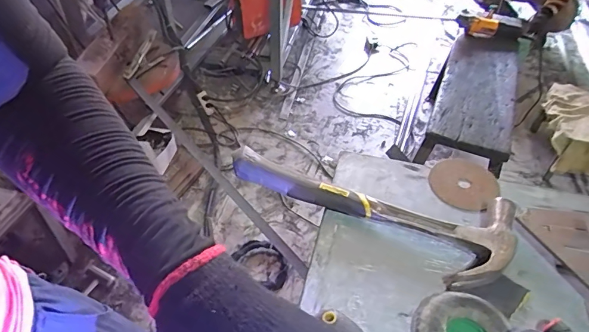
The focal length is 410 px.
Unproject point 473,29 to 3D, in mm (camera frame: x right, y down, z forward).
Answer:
(748, -569, 1724)

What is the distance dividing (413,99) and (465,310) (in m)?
1.969

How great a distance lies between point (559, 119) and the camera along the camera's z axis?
5.579 feet

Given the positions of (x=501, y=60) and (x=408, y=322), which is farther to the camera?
(x=501, y=60)

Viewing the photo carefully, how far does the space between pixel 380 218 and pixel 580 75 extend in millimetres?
2512

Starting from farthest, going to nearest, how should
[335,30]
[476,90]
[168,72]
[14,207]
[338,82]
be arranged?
[335,30] > [338,82] > [476,90] > [168,72] > [14,207]

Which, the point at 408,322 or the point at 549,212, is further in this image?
the point at 549,212

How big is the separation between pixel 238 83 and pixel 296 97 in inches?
13.87

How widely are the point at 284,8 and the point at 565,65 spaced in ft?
5.662

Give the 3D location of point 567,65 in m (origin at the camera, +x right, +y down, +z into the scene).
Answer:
(1.598, -0.585, 2.420)

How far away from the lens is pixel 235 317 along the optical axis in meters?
0.214

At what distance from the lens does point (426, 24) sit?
2557mm

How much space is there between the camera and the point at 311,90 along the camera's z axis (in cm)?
220.6

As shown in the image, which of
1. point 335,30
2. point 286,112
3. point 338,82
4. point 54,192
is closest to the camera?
point 54,192

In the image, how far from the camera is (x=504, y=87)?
4.950ft

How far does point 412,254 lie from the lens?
0.441m

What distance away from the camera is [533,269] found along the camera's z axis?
1.413 ft

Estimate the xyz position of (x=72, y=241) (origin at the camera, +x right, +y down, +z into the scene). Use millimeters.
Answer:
(-666, 226, 1238)

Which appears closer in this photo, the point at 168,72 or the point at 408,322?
the point at 408,322

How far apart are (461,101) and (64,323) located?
4.608ft

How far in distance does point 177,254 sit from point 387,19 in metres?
2.758

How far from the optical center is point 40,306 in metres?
0.366

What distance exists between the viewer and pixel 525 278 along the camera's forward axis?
424 mm
